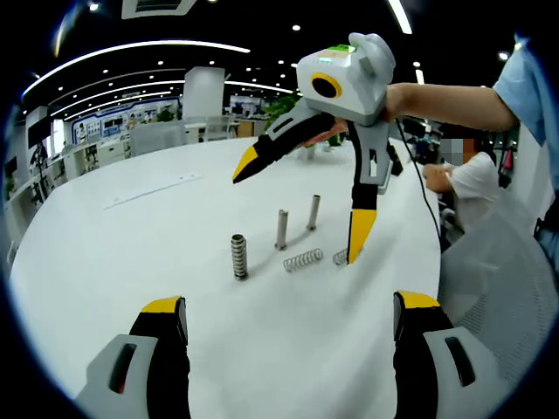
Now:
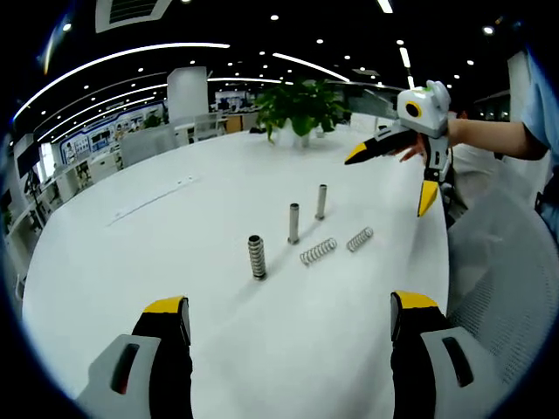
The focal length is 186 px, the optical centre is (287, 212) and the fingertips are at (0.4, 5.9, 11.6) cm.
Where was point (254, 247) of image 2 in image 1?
[237, 246]
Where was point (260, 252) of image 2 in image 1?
[243, 251]
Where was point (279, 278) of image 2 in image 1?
[261, 281]
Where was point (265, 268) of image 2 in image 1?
[246, 268]
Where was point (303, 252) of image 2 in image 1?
[287, 259]
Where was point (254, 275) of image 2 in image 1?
[235, 274]
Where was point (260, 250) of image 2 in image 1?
[243, 250]
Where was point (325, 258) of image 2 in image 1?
[309, 267]
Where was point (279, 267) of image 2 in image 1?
[262, 270]
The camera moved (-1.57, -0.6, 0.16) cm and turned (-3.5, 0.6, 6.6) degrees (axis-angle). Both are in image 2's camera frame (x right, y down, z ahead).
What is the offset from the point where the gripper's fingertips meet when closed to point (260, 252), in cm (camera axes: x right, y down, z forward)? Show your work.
In image 1: (243, 251)
Lens distortion: too large to triangulate
Estimated depth ~ 18.4 cm
Right of the camera = (x - centre x) * depth / focal length = (260 - 287) * 18.4 / 186 = -2.7 cm
Down from the camera = (y - centre y) * depth / focal length = (252 - 212) * 18.4 / 186 = 4.0 cm
Offset = (right, down, depth) - fingertips = (-2.7, 4.0, 18.4) - (0.4, 5.9, 11.6) = (-3.1, -1.9, 6.8) cm
Is that point where the fingertips would close? no
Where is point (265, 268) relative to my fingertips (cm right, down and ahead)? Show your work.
In image 1: (246, 268)
Lens distortion: too large to triangulate
Estimated depth ~ 20.3 cm
Right of the camera ~ -2.5 cm
Down from the camera ~ 6.3 cm
Offset = (right, down, depth) - fingertips = (-2.5, 6.3, 20.3) - (0.4, 5.9, 11.6) = (-2.9, 0.4, 8.7) cm
Is that point where the fingertips would close? no
